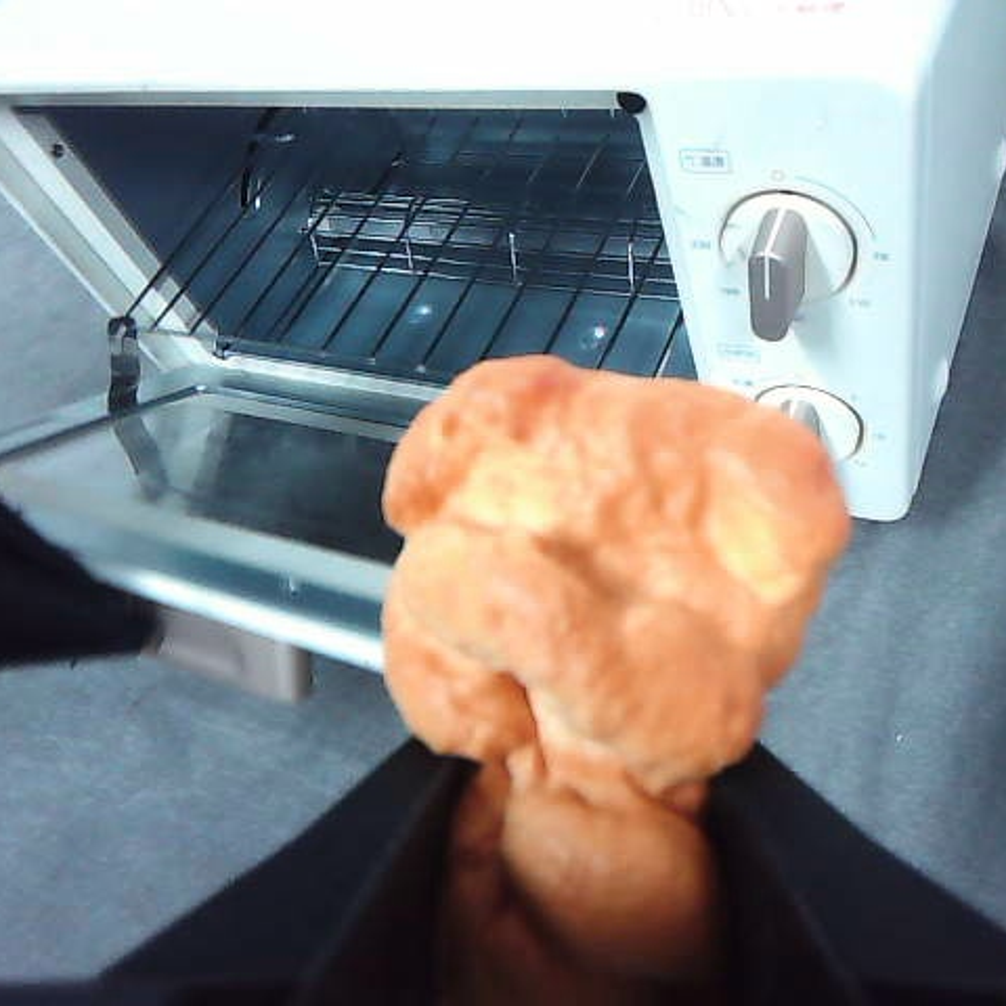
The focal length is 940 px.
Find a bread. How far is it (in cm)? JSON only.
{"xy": [623, 539], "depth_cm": 9.9}
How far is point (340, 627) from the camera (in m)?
0.242
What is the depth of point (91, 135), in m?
0.388
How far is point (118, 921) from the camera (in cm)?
36.1
